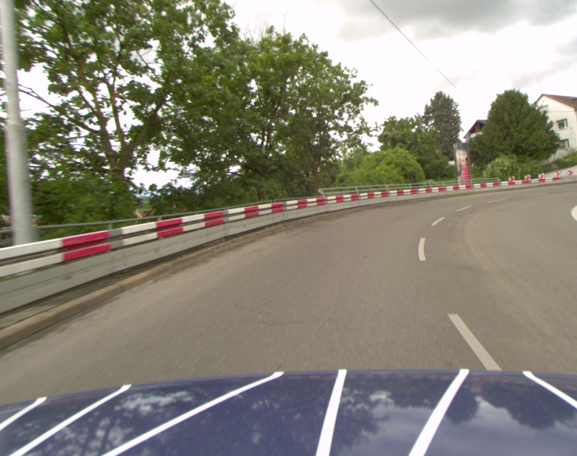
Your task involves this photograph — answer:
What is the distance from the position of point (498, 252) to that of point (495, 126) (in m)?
42.6

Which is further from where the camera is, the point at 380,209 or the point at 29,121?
the point at 380,209

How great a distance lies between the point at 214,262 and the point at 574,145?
52.3m

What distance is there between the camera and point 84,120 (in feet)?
41.0

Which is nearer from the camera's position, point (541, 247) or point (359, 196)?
point (541, 247)

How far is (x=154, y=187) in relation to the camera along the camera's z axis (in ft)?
44.6

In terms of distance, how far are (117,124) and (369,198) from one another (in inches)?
561

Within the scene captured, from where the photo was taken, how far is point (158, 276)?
6.87 meters

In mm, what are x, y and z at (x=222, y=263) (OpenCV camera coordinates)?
(-1348, 729, 8215)

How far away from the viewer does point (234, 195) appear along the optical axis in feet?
49.9

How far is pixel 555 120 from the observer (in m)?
43.2

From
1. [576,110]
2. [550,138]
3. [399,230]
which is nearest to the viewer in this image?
[399,230]

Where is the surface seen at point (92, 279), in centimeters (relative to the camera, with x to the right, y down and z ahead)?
(-283, 73, 598)

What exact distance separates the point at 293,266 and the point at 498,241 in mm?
6201

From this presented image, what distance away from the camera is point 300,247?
9.71 meters

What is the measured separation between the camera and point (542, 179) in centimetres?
3354

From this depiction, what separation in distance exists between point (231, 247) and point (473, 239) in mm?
6892

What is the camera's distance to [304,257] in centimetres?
842

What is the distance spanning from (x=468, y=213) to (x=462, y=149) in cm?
1848

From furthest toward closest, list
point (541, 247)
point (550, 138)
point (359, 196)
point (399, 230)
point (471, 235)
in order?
point (550, 138) → point (359, 196) → point (399, 230) → point (471, 235) → point (541, 247)

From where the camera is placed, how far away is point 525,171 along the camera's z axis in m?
37.9

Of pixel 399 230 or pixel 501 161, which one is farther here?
pixel 501 161

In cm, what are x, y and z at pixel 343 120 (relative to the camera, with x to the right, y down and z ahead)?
(376, -719, 2316)
